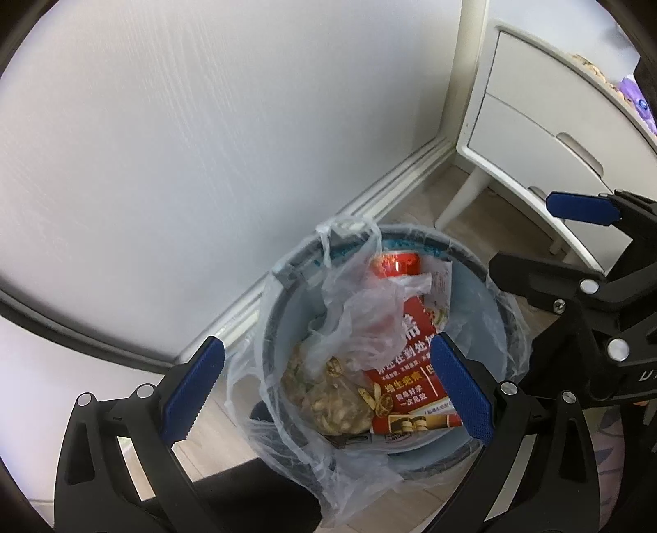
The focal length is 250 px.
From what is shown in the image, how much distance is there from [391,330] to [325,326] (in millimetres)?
63

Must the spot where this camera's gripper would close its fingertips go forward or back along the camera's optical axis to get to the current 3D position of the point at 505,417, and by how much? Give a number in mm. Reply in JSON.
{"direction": "back", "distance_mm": 82}

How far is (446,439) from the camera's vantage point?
0.585ft

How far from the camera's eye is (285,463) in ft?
0.678

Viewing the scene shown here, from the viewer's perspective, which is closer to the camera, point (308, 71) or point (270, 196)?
point (308, 71)

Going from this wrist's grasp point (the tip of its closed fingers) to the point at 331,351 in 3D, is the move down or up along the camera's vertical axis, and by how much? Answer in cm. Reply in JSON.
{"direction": "down", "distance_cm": 4.1}

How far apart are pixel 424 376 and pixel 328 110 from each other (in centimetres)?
34.7

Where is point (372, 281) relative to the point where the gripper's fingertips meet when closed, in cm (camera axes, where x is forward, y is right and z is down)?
(10.5, 4.3, -2.1)

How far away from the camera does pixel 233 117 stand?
217 mm

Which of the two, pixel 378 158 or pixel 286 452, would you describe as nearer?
pixel 286 452

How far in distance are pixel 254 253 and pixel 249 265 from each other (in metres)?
0.027

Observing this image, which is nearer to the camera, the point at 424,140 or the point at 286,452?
the point at 286,452

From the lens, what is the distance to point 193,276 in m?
0.325

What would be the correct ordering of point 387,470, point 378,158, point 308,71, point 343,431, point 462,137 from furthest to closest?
point 378,158
point 462,137
point 308,71
point 343,431
point 387,470

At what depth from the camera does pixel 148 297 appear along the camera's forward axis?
276 millimetres

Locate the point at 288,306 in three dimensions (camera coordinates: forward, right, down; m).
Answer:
(0.241, -0.038, 0.038)

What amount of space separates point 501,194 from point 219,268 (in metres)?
0.841

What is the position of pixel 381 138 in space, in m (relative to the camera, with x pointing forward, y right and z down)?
(0.453, 0.108, -0.257)

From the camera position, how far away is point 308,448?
169 mm

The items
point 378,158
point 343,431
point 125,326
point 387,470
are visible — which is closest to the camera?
point 387,470

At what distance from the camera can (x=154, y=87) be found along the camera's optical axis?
0.133m

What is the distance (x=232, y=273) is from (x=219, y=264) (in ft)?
0.131

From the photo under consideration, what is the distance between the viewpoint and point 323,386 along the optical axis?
8.93 inches

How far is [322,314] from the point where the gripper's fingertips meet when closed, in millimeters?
146

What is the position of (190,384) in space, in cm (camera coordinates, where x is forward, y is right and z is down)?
(7.2, -4.8, 4.1)

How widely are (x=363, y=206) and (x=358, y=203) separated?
0.59 inches

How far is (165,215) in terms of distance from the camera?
9.18 inches
